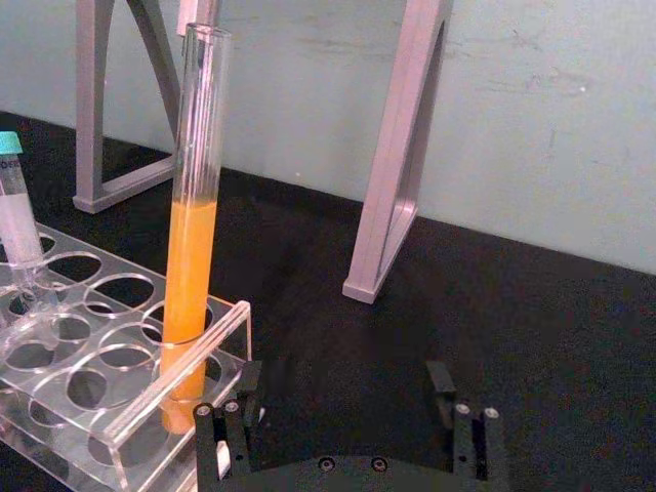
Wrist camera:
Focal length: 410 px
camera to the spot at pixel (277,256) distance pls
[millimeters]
The camera is 353 millimeters from the spot at pixel (277,256).
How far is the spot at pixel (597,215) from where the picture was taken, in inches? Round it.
Looks like 15 inches.
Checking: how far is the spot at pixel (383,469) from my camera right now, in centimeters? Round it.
About 10 centimeters.
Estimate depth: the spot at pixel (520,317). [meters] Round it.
About 0.31 meters from the camera.
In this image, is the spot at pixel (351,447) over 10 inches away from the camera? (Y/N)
N.
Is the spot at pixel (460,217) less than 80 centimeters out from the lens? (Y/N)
Y.
